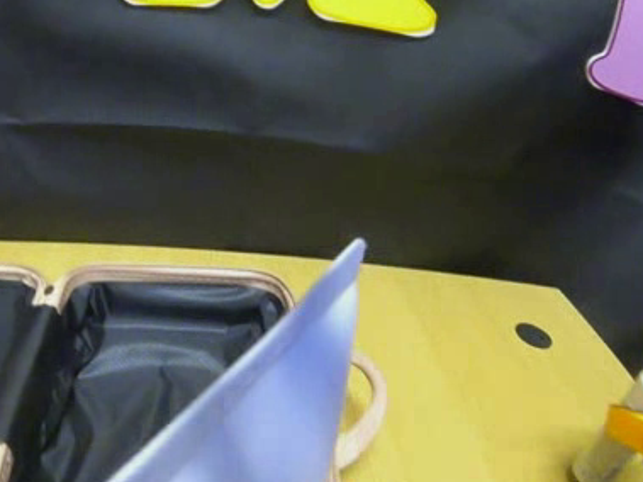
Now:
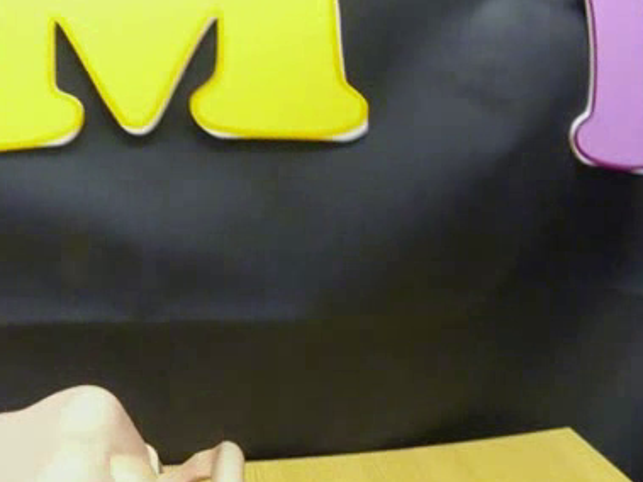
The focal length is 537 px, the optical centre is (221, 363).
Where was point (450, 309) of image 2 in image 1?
[474, 168]
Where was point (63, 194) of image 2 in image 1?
[202, 40]
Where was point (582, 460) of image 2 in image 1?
[565, 312]
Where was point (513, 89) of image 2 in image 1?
[548, 24]
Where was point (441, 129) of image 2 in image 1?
[487, 42]
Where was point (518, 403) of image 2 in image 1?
[520, 255]
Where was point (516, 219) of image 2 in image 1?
[534, 114]
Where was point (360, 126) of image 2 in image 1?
[429, 29]
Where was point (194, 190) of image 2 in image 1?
[301, 52]
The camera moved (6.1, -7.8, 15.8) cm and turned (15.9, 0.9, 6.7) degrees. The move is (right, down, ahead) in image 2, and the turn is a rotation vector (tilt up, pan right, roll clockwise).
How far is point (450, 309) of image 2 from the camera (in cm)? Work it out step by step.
Same point in image 1: (474, 168)
Lens distortion: too large to triangulate
Depth ~ 44.8 cm
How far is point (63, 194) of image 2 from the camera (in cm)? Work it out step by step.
Same point in image 1: (202, 40)
Lens distortion: too large to triangulate
Depth ~ 37.8 cm
